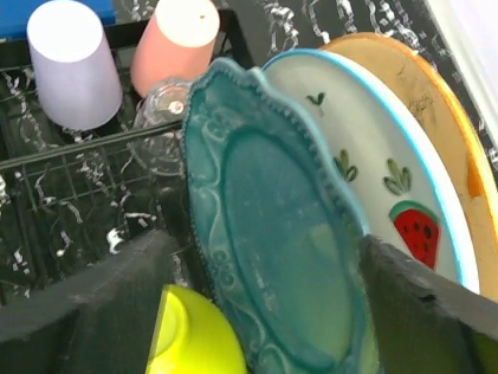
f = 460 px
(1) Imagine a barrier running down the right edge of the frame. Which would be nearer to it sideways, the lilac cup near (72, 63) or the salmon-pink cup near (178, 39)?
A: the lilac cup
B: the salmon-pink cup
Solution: B
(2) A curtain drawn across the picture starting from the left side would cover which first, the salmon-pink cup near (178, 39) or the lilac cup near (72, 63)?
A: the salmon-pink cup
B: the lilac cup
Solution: B
